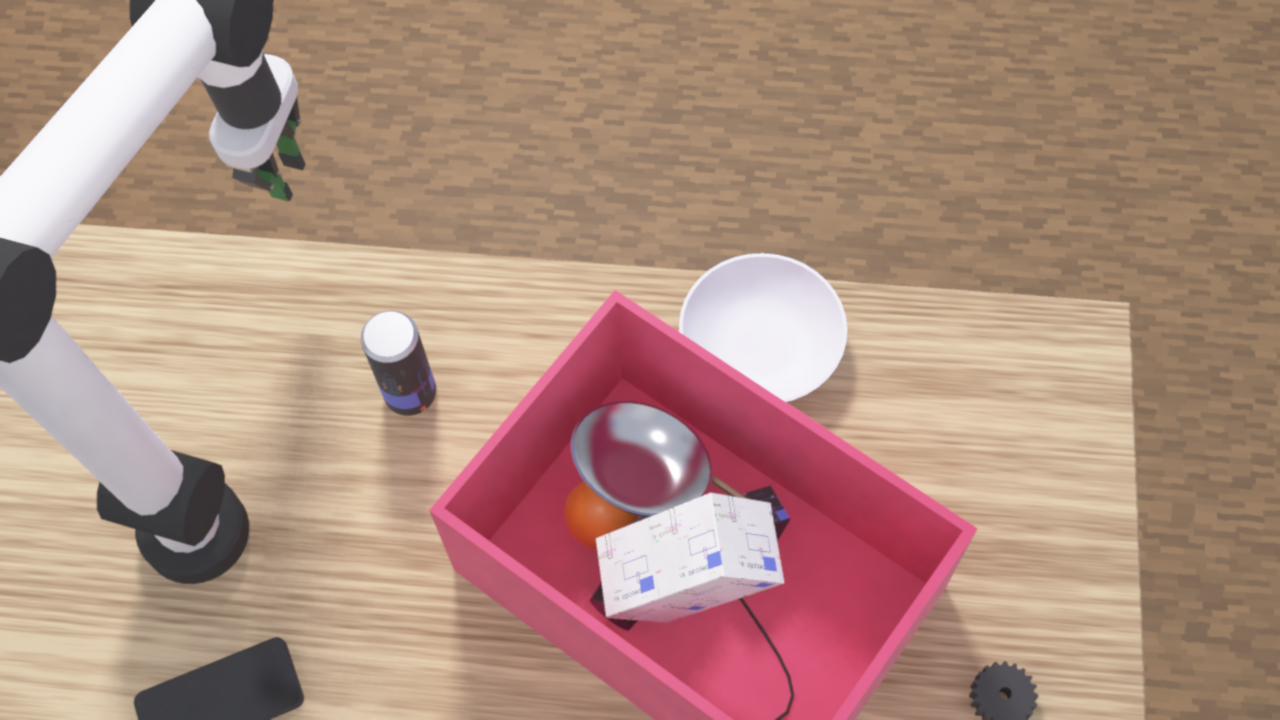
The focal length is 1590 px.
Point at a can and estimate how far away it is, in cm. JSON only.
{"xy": [399, 362], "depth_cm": 144.6}
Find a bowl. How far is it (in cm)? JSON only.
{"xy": [768, 322], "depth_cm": 159.1}
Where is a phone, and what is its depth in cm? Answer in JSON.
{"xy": [228, 688], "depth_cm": 144.1}
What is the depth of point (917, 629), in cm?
146.0
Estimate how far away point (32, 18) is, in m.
2.76
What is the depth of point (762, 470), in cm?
151.9
